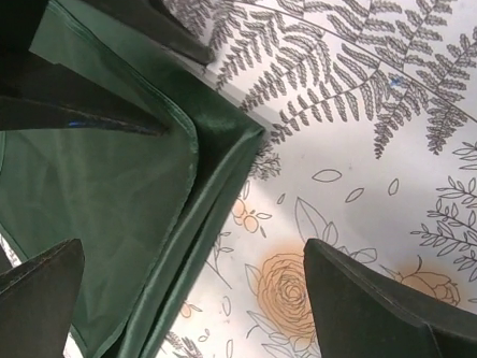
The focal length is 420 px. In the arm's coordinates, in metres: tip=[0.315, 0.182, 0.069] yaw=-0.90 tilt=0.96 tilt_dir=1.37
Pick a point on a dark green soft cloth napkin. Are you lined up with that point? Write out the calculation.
Dark green soft cloth napkin: at (146, 201)
Spot straight below the gripper: (278, 220)
Gap right in the picture ≈ -0.082 m
Gap up in the picture ≈ -0.002 m
Picture right, in the arm's axes = (cos(yaw), sin(yaw)) = (cos(-0.90), sin(-0.90)) = (0.622, -0.783)
Picture up, in the arm's axes = (-sin(yaw), cos(yaw)) = (0.783, 0.622)
Move = gap right * picture right + gap up * picture up = -0.082 * (0.622, -0.783) + (-0.002) * (0.783, 0.622) = (-0.053, 0.063) m
New position = tip + move = (0.315, 0.182) + (-0.053, 0.063) = (0.262, 0.245) m
Length of the move = sqrt((-0.053)^2 + 0.063^2) = 0.082 m
Lined up (within 0.02 m)? 0.082 >= 0.02, so no
